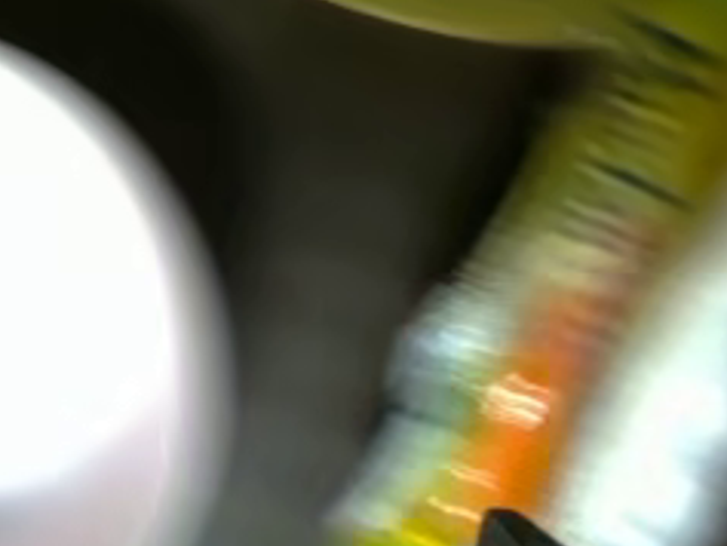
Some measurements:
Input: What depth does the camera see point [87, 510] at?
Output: ~20.1 cm
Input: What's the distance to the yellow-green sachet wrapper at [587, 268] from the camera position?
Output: ~19.2 cm
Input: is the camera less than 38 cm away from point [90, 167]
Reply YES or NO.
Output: YES
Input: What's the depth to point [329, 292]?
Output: ~21.0 cm
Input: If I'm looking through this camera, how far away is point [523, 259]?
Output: ~18.7 cm
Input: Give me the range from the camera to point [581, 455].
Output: ~20.2 cm
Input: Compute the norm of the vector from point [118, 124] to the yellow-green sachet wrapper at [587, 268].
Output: ~9.4 cm
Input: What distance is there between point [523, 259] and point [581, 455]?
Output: ~4.1 cm
